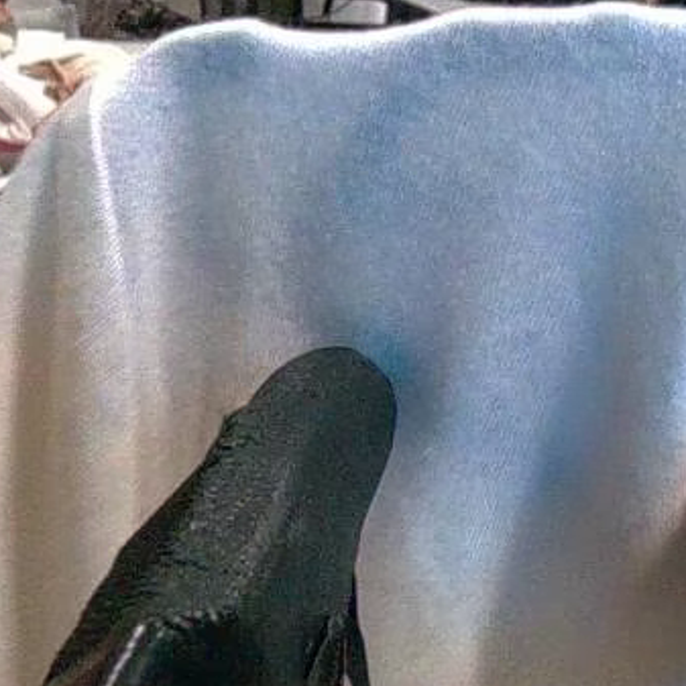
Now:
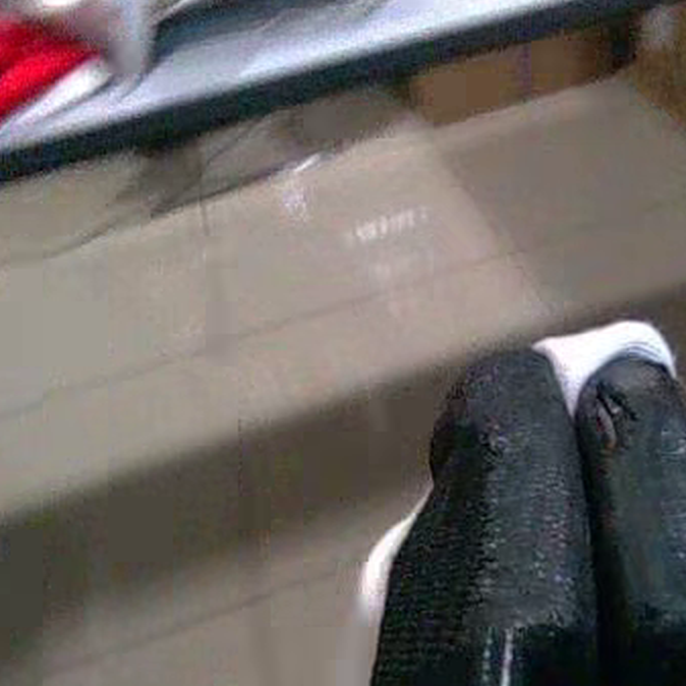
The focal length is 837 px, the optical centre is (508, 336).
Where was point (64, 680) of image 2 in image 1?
out of view
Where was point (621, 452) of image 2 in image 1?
on the gripper
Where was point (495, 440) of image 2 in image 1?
on the gripper
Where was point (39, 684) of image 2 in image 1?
out of view
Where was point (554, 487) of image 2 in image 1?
on the gripper
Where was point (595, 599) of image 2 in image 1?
on the gripper
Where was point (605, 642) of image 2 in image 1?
on the gripper
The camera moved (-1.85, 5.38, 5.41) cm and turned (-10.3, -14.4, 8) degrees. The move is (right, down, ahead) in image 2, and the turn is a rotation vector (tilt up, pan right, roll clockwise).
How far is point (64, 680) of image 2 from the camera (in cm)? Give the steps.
In image 1: out of view, so can't triangulate
Estimated depth ~ 96.1 cm
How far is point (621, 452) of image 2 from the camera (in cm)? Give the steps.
In image 1: it moves with the camera, so can't triangulate
Estimated depth ~ 7.3 cm
